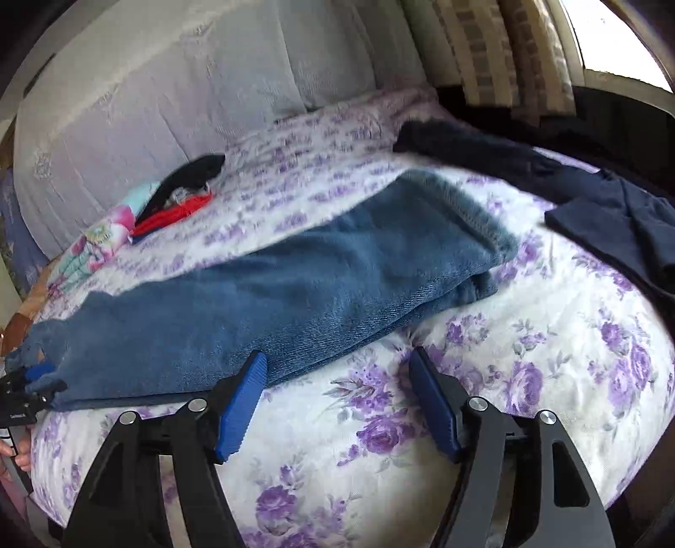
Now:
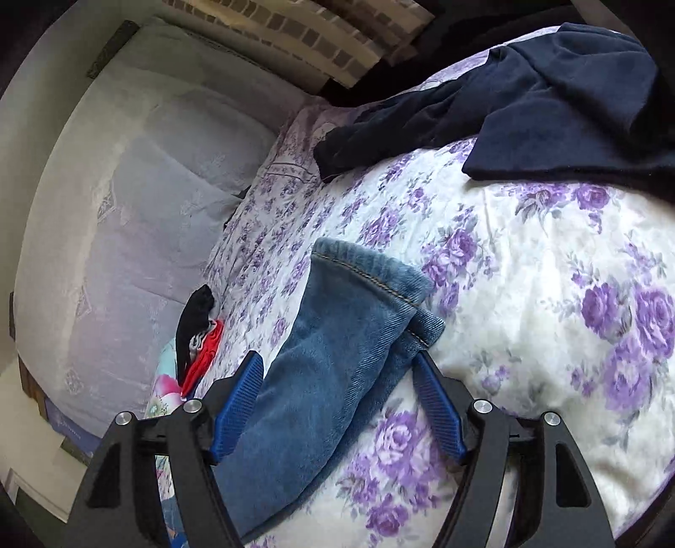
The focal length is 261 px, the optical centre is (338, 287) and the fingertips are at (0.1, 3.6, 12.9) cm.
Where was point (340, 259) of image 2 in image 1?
[443, 194]
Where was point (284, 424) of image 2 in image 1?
[283, 294]
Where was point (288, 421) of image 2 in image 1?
[291, 292]
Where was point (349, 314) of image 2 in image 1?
[427, 237]
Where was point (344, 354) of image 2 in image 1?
[404, 265]
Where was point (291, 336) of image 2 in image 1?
[326, 225]
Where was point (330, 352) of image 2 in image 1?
[378, 258]
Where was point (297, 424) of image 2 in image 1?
[308, 300]
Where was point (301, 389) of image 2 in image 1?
[325, 272]
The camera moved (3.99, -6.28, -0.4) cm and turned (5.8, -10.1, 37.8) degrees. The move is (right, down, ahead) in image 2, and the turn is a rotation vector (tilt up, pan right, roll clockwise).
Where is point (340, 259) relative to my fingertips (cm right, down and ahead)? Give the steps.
In image 1: (443, 194)
Lens distortion: too large to triangulate
Depth by eye ≈ 14.6 cm
Right of the camera = (x - centre x) · depth / focal length = (340 - 338) · 14.6 / 261 = 0.1 cm
Down from the camera = (y - centre y) · depth / focal length = (259 - 287) · 14.6 / 261 = -1.6 cm
From the fingertips = (right, down, depth) - fingertips = (0.1, -1.6, 14.6) - (0.1, 3.6, 12.9) = (0.0, -5.2, 1.7) cm
Between the fingers? no
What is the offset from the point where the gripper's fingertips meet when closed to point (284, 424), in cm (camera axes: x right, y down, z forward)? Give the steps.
In image 1: (283, 294)
Lens distortion: too large to triangulate
Depth by eye ≈ 15.0 cm
Right of the camera ≈ -3.5 cm
Down from the camera ≈ 8.9 cm
From the fingertips = (right, down, depth) - fingertips = (-3.5, 8.9, 15.0) - (0.1, 3.6, 12.9) = (-3.6, 5.3, 2.1) cm
Between the fingers? no
